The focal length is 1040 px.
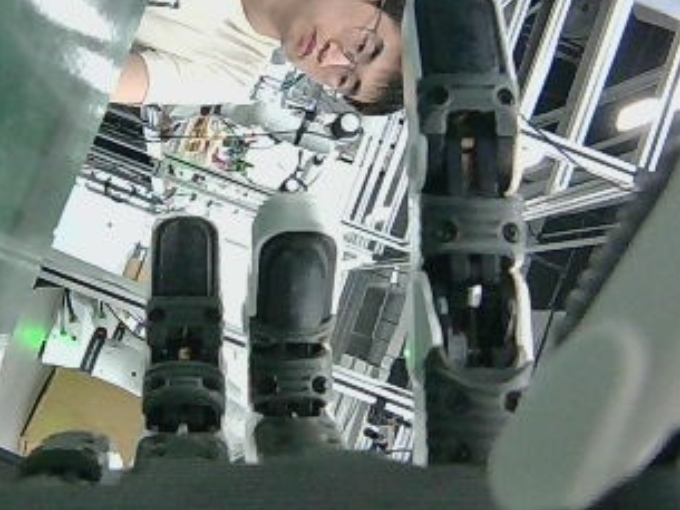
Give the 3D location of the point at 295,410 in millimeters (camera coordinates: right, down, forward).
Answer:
(-10, 35, 238)

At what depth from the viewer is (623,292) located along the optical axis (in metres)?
0.090

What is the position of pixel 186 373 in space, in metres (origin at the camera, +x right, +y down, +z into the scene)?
(-0.034, 0.026, 0.226)

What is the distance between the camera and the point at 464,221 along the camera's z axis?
198 millimetres

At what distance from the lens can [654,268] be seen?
0.089 meters

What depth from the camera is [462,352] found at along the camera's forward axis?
19.3 cm

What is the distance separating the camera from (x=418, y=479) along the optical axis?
0.393 ft

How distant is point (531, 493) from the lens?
3.59 inches

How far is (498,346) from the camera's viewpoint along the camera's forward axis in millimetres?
195

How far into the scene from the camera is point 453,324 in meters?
0.195

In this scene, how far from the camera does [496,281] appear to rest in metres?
0.197

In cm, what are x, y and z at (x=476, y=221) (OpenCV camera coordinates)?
(2.5, -0.6, 19.8)
